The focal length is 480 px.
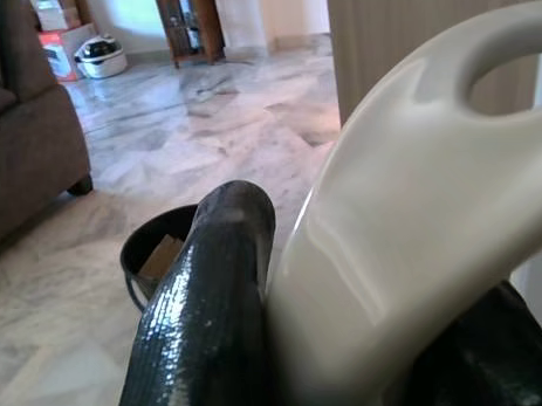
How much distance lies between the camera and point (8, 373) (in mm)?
1114

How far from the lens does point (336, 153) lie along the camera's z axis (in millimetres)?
69

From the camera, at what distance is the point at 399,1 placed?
1012 mm

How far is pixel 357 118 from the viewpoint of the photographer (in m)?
0.07

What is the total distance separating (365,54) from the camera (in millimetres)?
1102

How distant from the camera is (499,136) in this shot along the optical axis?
0.07 m
